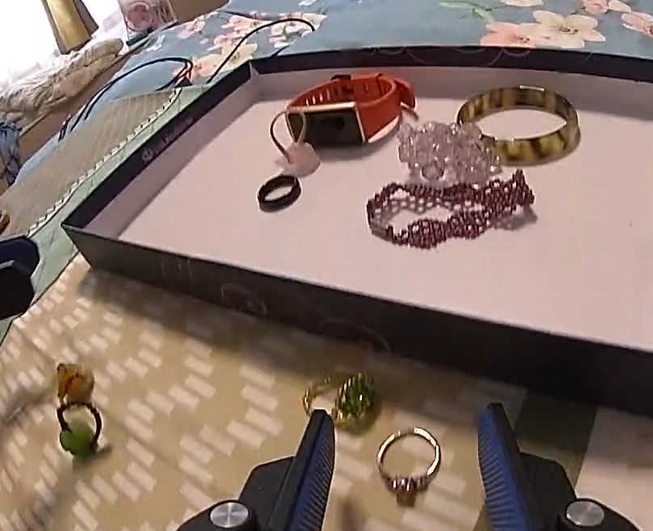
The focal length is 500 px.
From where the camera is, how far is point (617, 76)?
216mm

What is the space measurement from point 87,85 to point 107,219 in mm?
2141

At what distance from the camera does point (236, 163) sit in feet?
0.973

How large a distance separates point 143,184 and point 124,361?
0.431 ft

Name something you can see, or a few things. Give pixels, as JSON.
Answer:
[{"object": "gold ring", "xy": [407, 462]}, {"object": "green beaded ring", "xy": [349, 397]}]

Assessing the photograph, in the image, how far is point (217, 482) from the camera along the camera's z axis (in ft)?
0.492

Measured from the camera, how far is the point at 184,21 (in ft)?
7.625

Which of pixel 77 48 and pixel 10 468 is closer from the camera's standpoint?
pixel 10 468

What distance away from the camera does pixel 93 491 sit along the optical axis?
0.531ft

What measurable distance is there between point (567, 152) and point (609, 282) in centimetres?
8.3

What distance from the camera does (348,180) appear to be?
0.243m

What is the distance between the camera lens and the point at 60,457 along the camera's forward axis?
0.585ft

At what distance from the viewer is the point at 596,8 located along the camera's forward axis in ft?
1.649

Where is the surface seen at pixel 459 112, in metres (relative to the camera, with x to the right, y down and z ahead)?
(0.067, -0.081, 0.245)

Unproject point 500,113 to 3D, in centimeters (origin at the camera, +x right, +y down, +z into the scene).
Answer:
(9.2, -8.4, 25.0)

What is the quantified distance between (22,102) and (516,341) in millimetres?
2367

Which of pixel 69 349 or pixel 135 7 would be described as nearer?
pixel 69 349

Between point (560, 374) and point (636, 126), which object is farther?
point (636, 126)
